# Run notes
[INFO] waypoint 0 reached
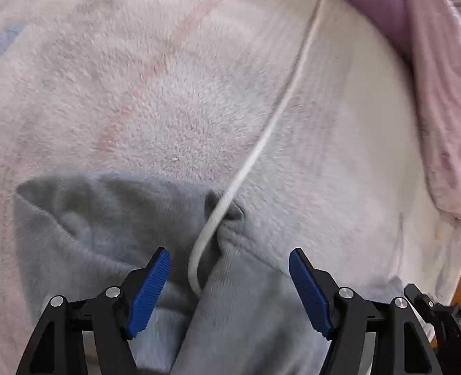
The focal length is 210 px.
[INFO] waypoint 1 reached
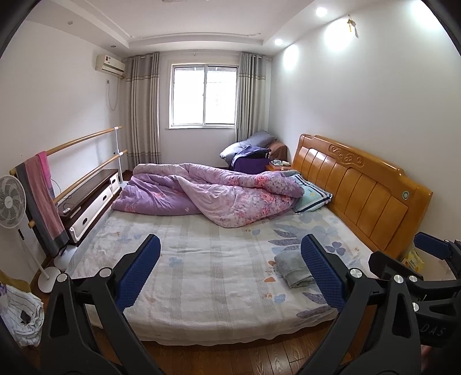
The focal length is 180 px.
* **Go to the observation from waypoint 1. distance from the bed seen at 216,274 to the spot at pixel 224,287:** 9 cm
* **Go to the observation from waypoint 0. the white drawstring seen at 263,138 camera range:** 16 cm
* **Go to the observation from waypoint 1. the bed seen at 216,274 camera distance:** 79 cm
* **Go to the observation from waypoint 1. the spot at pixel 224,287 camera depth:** 72 cm
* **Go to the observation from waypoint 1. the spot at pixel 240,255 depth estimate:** 93 cm
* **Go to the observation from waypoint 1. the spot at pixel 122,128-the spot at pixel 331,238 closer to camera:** the spot at pixel 331,238
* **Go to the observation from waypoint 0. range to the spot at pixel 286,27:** 16 cm
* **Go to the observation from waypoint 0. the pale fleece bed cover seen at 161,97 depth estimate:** 14 cm
